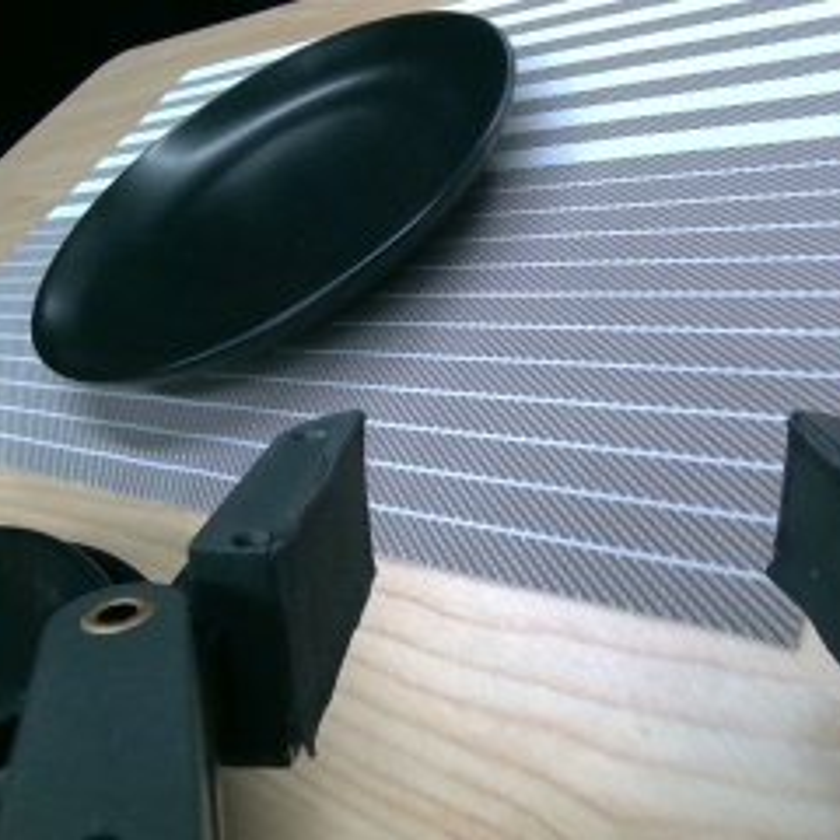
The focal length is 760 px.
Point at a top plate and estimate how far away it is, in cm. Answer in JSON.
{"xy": [271, 208], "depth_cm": 32.3}
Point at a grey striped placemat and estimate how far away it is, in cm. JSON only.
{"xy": [579, 365], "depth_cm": 20.4}
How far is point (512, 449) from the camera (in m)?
0.195
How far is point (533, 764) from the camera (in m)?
0.145
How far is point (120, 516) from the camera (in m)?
0.242
